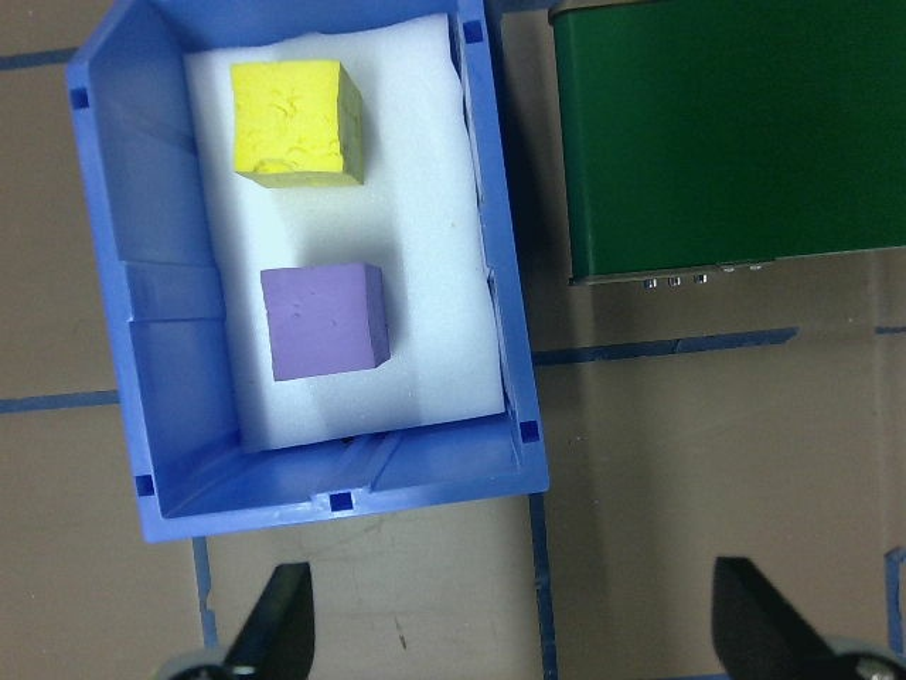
Prompt: If this photo were rotated 180 degrees, which would then sit nearer the bottom edge, the purple block near (x=326, y=310) or the yellow foam block near (x=297, y=106)?
Response: the yellow foam block

Prompt: Scanning upward from the bottom edge of the image, which of the yellow foam block near (x=297, y=106) or the purple block near (x=326, y=310) do you hit first?
Response: the purple block

